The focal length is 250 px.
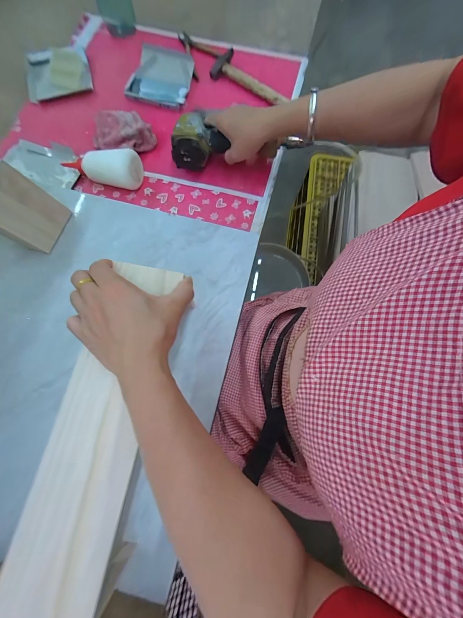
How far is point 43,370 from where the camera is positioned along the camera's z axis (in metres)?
0.373

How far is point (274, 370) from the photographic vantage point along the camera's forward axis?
346 millimetres

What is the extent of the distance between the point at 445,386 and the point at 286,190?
5.827 ft

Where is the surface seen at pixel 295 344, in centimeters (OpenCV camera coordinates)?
(7.5, 4.2, 29.4)

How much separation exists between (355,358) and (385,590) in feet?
0.407

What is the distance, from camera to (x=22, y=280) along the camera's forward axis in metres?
0.405

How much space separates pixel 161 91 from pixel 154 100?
2.7 centimetres

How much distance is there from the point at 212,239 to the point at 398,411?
14.91 inches

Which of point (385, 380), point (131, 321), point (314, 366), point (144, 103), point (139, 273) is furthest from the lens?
point (144, 103)

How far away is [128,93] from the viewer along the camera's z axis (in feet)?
1.806

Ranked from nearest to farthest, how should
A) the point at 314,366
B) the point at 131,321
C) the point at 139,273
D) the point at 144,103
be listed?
the point at 314,366 → the point at 131,321 → the point at 139,273 → the point at 144,103

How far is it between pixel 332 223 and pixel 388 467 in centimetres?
73.5

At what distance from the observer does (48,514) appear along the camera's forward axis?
238mm

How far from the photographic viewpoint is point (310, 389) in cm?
19.6

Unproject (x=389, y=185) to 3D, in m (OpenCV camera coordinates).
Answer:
(0.365, -0.286, 0.578)

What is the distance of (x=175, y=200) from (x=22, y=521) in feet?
1.592

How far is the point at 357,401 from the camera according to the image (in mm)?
161

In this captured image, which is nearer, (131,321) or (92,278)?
(131,321)

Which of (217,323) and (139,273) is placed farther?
(217,323)

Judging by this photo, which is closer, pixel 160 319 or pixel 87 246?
pixel 160 319

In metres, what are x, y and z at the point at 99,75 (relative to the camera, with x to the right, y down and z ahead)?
(-0.302, -0.534, 0.571)

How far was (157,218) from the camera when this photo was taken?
457 millimetres

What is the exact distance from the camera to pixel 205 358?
1.273ft
